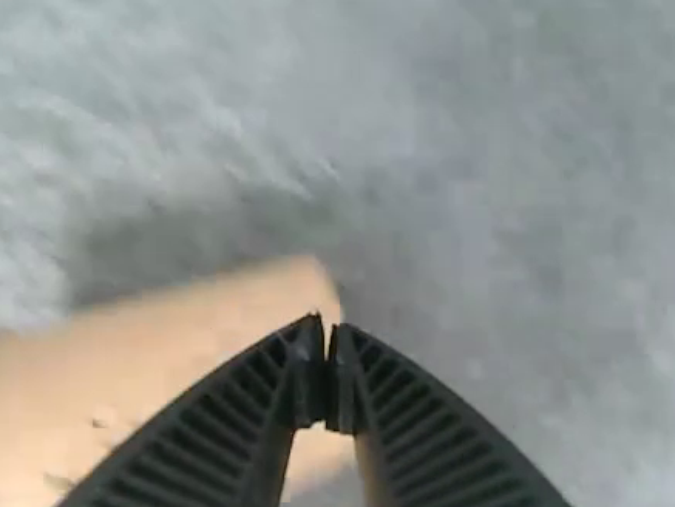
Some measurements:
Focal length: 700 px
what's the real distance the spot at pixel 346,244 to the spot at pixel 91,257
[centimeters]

7.6 centimeters or so.

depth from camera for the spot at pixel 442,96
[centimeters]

Roughly 19.6 centimeters.

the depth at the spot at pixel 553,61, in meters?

The spot at pixel 553,61 sits about 0.192 meters away.

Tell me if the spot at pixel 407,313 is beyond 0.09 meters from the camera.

yes

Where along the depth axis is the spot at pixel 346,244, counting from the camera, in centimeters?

The depth is 20.8 centimeters.

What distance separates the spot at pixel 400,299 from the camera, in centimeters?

About 21.2 centimeters from the camera.

